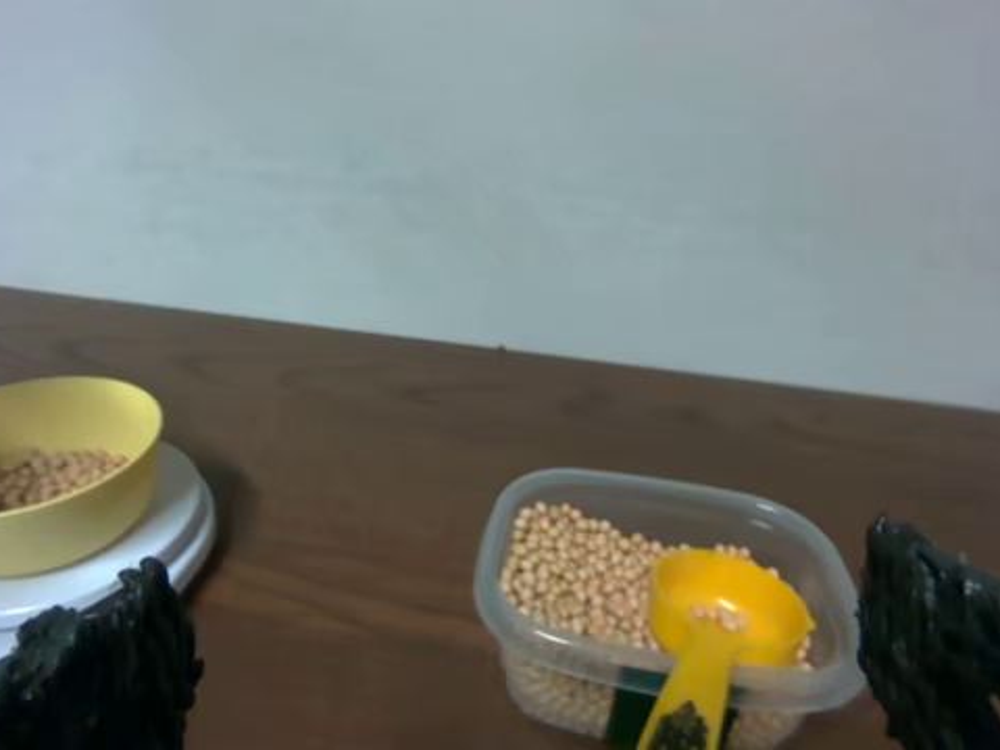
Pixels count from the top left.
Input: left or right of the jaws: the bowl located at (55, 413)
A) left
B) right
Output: A)
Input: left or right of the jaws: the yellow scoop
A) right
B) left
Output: A)
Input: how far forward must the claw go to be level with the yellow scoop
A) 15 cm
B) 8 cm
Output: A)
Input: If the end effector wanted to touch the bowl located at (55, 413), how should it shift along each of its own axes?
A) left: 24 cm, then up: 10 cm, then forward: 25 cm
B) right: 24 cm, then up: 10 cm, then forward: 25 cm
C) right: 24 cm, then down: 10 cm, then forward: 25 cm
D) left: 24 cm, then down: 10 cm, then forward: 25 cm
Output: D)
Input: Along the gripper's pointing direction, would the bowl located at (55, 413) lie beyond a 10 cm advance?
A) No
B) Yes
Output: B)
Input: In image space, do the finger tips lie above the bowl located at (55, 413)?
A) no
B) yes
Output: A)
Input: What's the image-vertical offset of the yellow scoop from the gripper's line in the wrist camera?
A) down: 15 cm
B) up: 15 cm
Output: A)
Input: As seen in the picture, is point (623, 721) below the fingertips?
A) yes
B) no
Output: A)
